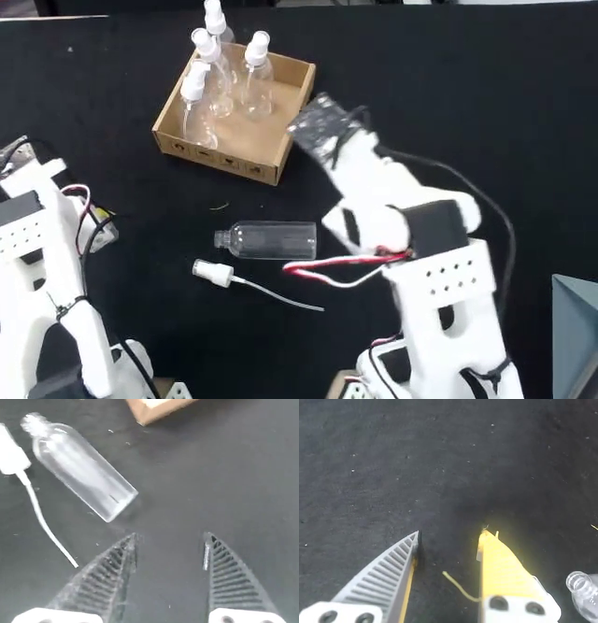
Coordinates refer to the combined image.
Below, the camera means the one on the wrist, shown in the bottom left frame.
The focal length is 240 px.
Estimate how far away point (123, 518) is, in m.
0.251
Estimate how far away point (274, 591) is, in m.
0.289
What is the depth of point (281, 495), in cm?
28.6
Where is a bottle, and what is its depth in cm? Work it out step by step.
Pixel: (81, 465)
Opposite edges: (26, 415), (124, 508)
Size in pixels = √((124 − 26)² + (508 − 415)²) = 135 px
Physical size ≈ 12.5 cm
Depth = focal length × physical size / size in pixels = 240 × 12.5 / 135 = 22.2 cm
